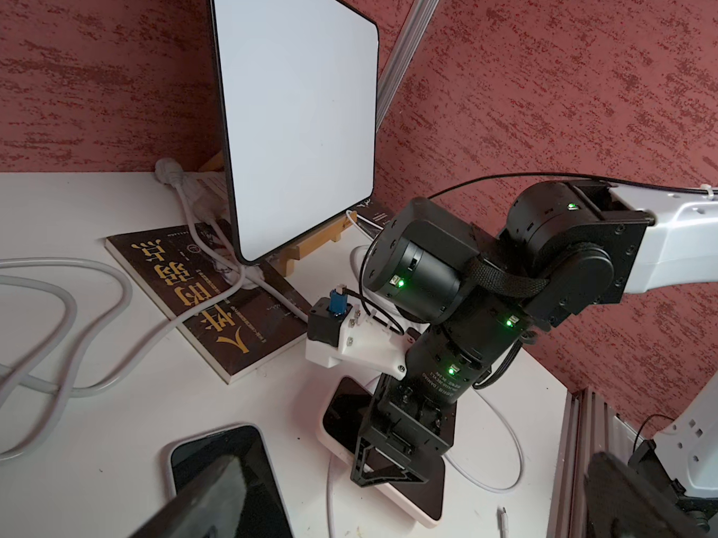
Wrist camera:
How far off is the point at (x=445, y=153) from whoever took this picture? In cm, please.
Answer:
The point at (x=445, y=153) sits about 77.5 centimeters away.
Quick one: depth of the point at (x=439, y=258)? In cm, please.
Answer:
22.3 centimeters, roughly.
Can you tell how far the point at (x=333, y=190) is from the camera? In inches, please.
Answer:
Somewhere near 23.5 inches.
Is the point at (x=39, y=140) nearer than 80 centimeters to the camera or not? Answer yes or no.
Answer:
Yes
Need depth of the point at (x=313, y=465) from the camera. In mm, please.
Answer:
353 millimeters from the camera.
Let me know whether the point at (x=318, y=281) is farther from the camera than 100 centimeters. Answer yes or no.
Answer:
No
